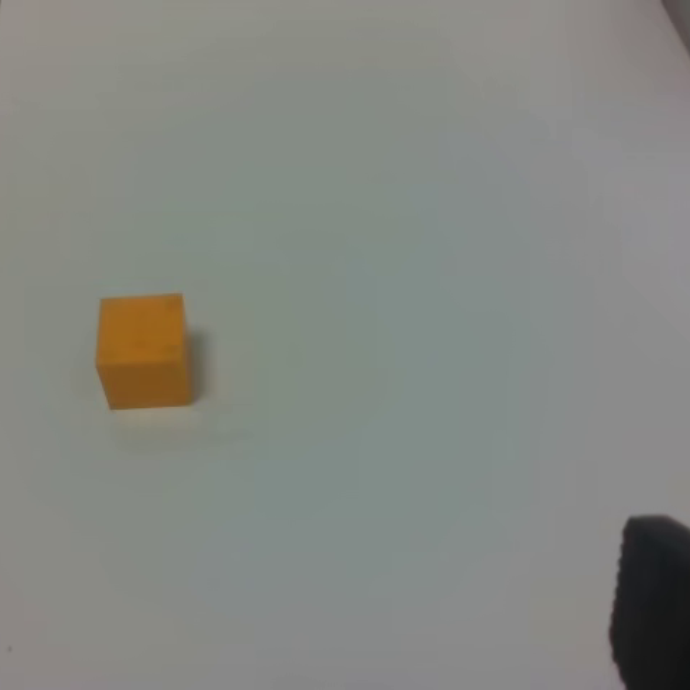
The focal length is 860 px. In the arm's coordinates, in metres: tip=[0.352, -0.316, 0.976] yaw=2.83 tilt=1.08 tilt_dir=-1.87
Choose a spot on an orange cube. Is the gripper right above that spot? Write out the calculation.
Orange cube: pixel (143, 350)
Where the gripper would land: below the picture
Error right in the picture ≈ -0.056 m
Error up in the picture ≈ 0.188 m
Picture right, in the arm's axes = (cos(yaw), sin(yaw)) = (cos(2.83), sin(2.83)) = (-0.952, 0.307)
Picture up, in the arm's axes = (-sin(yaw), cos(yaw)) = (-0.307, -0.952)
Move = error right × picture right + error up × picture up = -0.056 × (-0.952, 0.307) + 0.188 × (-0.307, -0.952) = (-0.004, -0.196) m
Target = tip + move = (0.352, -0.316) + (-0.004, -0.196) = (0.348, -0.512) m
Distance to move = √((-0.004)² + (-0.196)²) = 0.196 m
Lined up (within 0.02 m)? 0.196 ≥ 0.02, so no
